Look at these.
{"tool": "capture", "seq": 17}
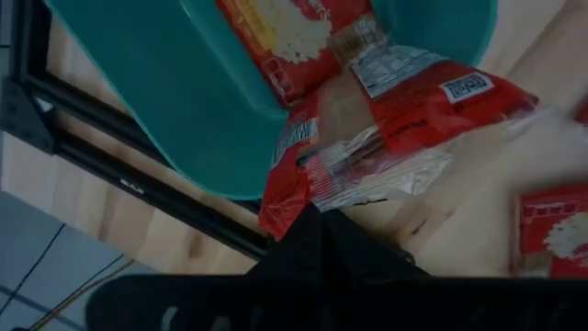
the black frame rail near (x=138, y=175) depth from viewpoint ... 32.3 cm.
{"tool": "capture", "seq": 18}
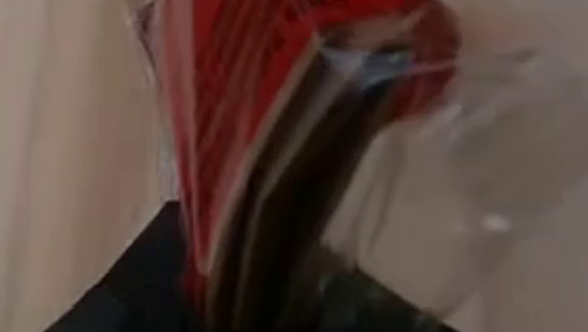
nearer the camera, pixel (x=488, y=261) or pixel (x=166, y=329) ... Pixel (x=166, y=329).
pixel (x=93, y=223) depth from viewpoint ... 25.2 cm.
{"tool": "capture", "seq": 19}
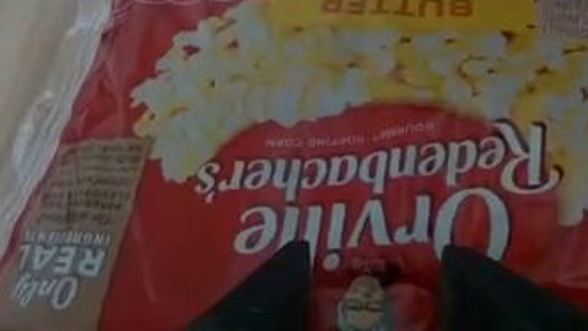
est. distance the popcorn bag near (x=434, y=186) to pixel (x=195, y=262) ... 4.7 cm.
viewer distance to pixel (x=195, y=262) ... 10.7 cm.
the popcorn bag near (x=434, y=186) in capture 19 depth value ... 10.6 cm.
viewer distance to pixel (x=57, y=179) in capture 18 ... 25.8 cm.
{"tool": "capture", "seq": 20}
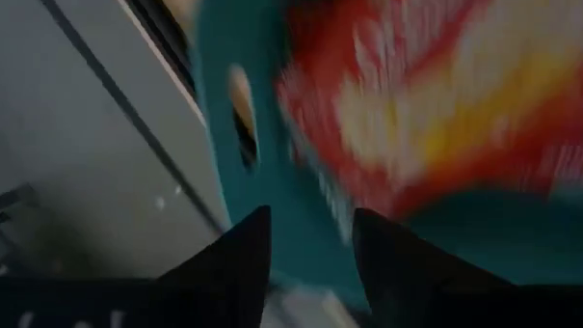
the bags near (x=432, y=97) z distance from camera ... 16.1 cm.
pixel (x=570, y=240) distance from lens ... 16.2 cm.
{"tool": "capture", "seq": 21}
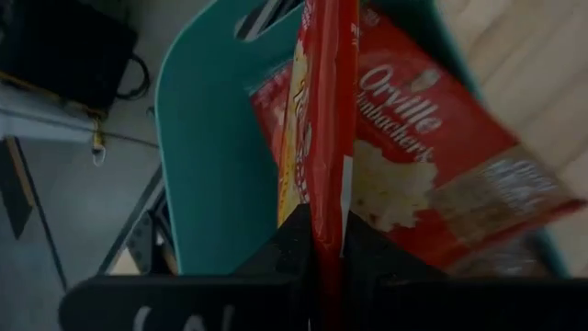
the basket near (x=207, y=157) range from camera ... 22.1 cm.
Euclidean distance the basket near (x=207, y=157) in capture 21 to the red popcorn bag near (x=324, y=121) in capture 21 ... 15.9 cm.
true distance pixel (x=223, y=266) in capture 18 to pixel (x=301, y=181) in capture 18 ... 1.4 cm.
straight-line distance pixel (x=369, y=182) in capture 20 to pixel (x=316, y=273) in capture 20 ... 6.3 cm.
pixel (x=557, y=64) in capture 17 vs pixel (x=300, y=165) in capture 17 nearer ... Pixel (x=300, y=165) in capture 17.
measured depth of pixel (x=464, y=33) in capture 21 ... 22.2 cm.
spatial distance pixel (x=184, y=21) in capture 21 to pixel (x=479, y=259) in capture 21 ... 185.0 cm.
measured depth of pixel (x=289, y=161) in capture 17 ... 12.4 cm.
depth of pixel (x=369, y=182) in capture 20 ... 19.2 cm.
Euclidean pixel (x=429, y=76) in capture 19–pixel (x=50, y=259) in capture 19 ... 8.5 cm.
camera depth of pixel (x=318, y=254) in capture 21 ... 7.9 cm.
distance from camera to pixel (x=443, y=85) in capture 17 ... 9.7 cm.
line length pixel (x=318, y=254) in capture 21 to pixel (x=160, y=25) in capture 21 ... 202.1 cm.
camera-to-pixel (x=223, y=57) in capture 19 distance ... 13.1 cm.
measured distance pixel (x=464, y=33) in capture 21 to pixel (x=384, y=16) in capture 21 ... 9.6 cm.
